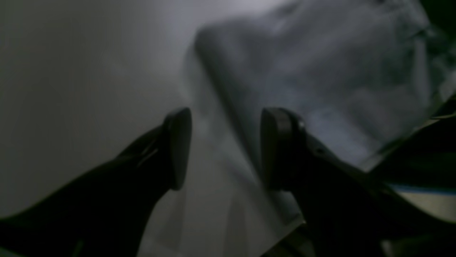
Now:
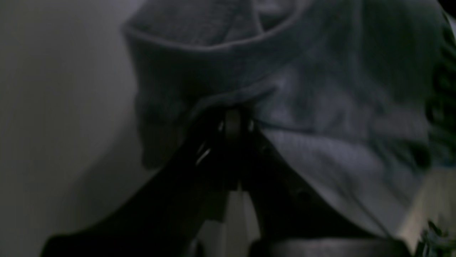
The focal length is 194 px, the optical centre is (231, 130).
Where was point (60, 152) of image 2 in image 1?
[65, 117]
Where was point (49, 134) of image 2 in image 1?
[60, 108]
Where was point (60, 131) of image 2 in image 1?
[66, 107]
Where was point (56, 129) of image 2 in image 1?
[64, 105]
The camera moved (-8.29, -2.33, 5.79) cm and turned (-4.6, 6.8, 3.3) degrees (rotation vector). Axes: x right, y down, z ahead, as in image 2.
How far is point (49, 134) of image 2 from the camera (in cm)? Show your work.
In image 1: (60, 108)
Lens distortion: small
Without the rotation = (60, 108) rotated by (4.6, -6.8, -3.3) degrees = (10, 100)
Parallax in x = 10 − 49 = -39 px
Pixels from centre = 10 − 231 = -221 px
Depth = (focal length × move right − pixels from centre × move ahead) / parallax = (194 × (-8.29) − (-221) × 5.79) / (-39) = (-1608.26 − (-1279.59)) / (-39) = -328.67 / (-39) = 8.4 cm
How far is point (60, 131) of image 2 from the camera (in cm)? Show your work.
In image 1: (66, 107)
Lens distortion: small
Without the rotation = (66, 107) rotated by (4.6, -6.8, -3.3) degrees = (17, 99)
Parallax in x = 17 − 60 = -43 px
Pixels from centre = 17 − 231 = -214 px
Depth = (focal length × move right − pixels from centre × move ahead) / parallax = (194 × (-8.29) − (-214) × 5.79) / (-43) = (-1608.26 − (-1239.06)) / (-43) = -369.2 / (-43) = 8.6 cm
